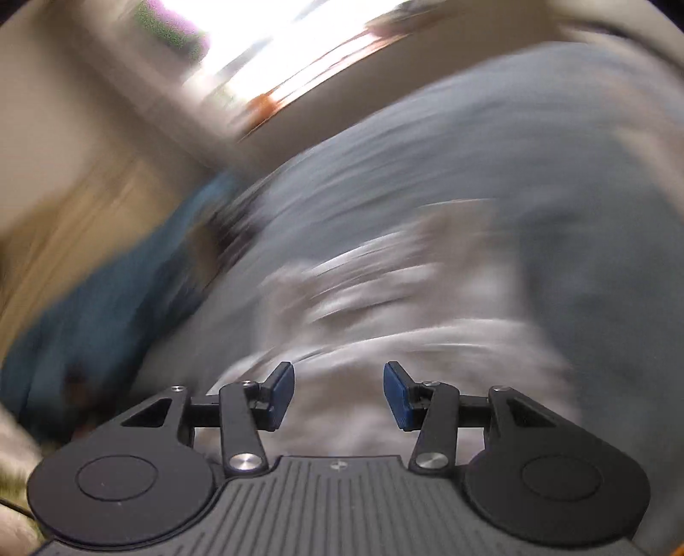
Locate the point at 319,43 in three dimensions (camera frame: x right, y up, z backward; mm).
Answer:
(-137, 1737, -1708)

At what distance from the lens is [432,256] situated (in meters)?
0.328

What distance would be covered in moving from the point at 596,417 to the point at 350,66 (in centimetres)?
164.8

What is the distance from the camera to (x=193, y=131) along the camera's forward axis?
1.495m

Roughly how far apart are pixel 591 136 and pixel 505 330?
32.4 cm

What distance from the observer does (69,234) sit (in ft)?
3.632

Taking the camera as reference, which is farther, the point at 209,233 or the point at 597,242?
the point at 209,233

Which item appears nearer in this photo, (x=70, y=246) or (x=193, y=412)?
(x=193, y=412)

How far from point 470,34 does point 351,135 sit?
2.951ft

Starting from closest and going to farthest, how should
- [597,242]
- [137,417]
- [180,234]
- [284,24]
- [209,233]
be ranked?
[137,417]
[597,242]
[209,233]
[180,234]
[284,24]

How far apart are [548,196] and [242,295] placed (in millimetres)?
549

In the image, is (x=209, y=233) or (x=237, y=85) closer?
(x=209, y=233)

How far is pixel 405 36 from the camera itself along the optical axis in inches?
42.90

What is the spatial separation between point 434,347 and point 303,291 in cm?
21.9

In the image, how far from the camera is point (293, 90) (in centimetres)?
178.3

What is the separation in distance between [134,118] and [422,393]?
6.911 feet

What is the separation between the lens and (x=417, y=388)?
0.332ft

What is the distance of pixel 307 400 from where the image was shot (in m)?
0.335

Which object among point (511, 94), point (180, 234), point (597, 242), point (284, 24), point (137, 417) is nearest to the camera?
point (137, 417)

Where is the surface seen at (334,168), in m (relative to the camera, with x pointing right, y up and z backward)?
(-0.011, 0.307, -0.741)

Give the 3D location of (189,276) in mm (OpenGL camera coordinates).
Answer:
(-410, 48, -808)

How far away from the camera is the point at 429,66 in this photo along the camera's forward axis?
1171mm

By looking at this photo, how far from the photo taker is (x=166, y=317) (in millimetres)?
781
